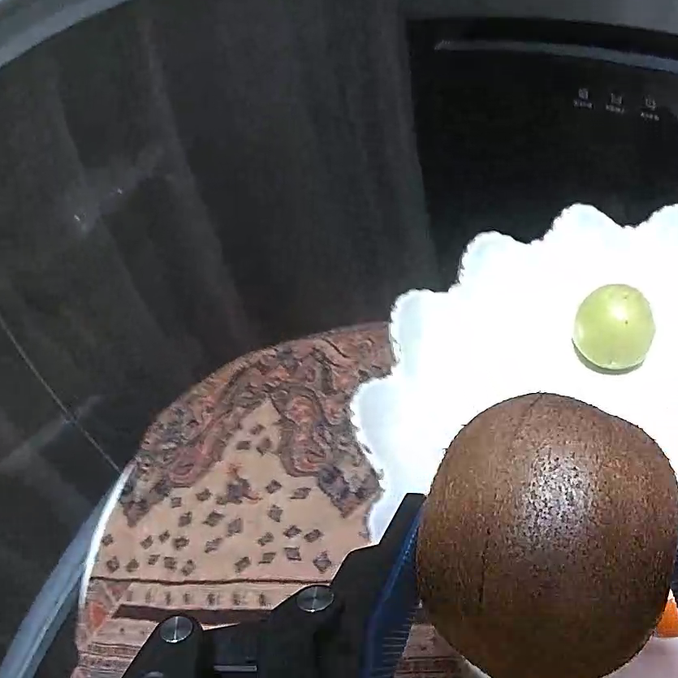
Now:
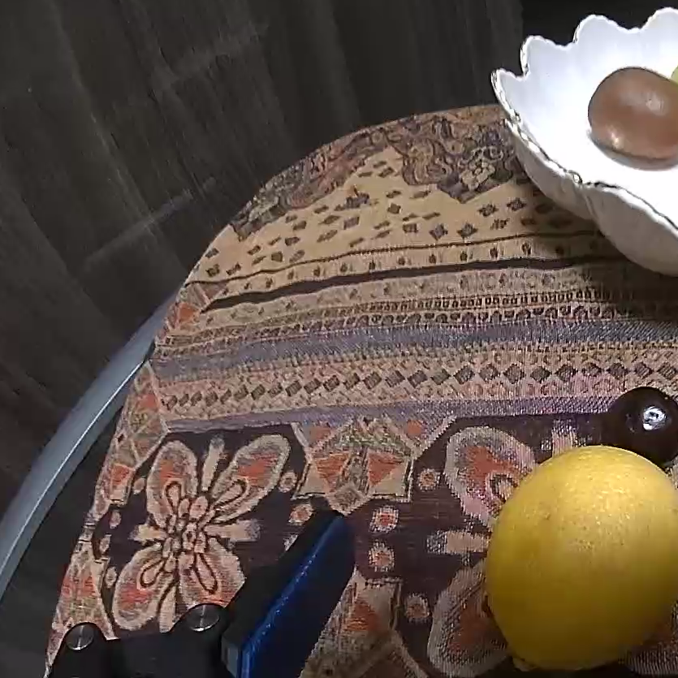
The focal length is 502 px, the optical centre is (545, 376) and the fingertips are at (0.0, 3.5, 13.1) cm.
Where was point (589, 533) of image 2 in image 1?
out of view
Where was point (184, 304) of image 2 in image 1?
[94, 605]
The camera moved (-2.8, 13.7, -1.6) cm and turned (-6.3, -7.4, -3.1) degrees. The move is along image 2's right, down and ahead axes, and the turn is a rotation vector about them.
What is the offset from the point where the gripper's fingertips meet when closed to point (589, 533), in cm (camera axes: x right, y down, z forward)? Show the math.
Match in image 1: out of view, so can't triangulate
Depth ≈ 11.1 cm
Right of the camera = (x − centre x) × depth / focal length = (589 − 545) × 11.1 / 502 = 1.0 cm
Down from the camera = (y − centre y) × depth / focal length = (533 − 376) × 11.1 / 502 = 3.5 cm
Offset = (right, down, depth) − fingertips = (1.0, 3.5, 11.1) − (0.0, 3.5, 13.1) = (1.0, 0.0, -2.0) cm
Would the fingertips close on that exact spot? yes
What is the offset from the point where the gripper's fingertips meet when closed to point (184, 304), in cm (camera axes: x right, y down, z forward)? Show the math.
Match in image 1: (94, 605)
Lens distortion: too large to triangulate
Depth ≈ 23.4 cm
Right of the camera ≈ -21.0 cm
Down from the camera ≈ -4.1 cm
Offset = (right, down, depth) − fingertips = (-21.0, -4.1, 23.4) − (0.0, 3.5, 13.1) = (-21.0, -7.6, 10.3) cm
Would the fingertips close on that exact spot? no
